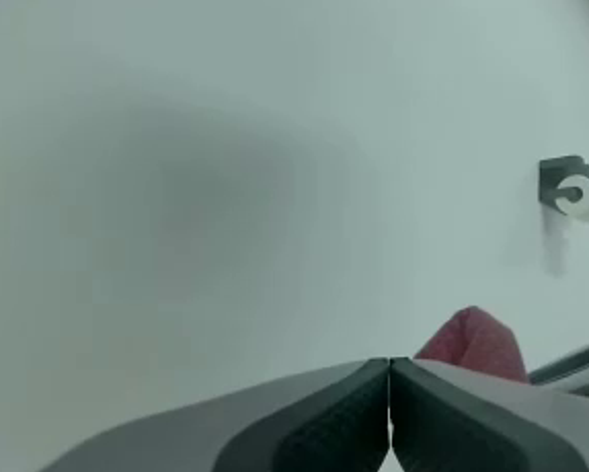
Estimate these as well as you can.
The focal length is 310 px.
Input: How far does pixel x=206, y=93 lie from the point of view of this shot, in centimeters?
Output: 30.7
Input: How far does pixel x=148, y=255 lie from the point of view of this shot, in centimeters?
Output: 29.2
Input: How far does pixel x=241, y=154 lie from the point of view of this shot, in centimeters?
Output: 32.1
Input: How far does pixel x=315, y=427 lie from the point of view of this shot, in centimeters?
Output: 8.0
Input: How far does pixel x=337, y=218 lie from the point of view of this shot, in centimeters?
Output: 35.9
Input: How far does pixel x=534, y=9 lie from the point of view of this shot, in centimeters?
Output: 58.1
